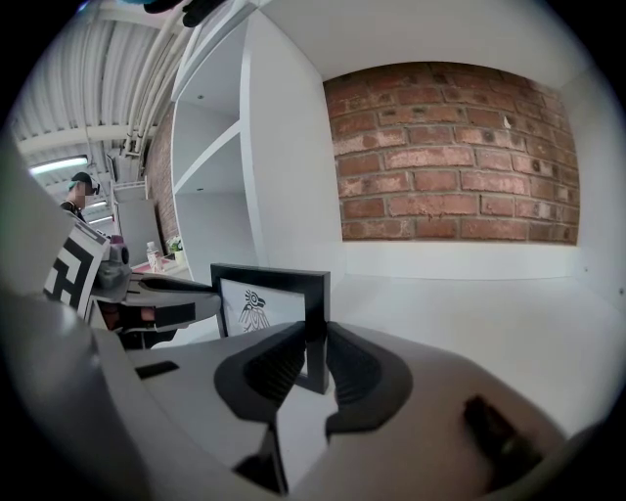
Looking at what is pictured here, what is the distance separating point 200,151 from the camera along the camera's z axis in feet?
0.86

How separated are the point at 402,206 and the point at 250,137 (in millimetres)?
357

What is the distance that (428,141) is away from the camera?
26.0 centimetres

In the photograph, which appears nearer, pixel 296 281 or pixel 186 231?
pixel 296 281

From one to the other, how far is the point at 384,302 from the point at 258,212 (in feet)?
0.75

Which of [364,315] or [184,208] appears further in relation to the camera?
[184,208]

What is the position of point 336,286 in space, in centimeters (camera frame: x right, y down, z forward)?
(4.2, 7.7, 30.4)

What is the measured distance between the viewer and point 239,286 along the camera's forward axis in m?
0.14

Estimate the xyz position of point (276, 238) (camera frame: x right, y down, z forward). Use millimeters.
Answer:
(-41, -11, 146)

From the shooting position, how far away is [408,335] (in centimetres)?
15.2

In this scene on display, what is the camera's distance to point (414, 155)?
0.943 feet

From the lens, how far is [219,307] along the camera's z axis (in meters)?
0.15

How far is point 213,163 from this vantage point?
0.16 meters

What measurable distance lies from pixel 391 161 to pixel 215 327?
0.51 m

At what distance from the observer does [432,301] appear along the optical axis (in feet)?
0.66

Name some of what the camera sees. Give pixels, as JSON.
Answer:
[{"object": "person", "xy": [78, 191]}, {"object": "brick wall", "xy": [450, 146]}]

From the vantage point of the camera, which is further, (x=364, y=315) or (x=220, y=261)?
(x=220, y=261)

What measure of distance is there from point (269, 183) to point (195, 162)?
0.484 feet
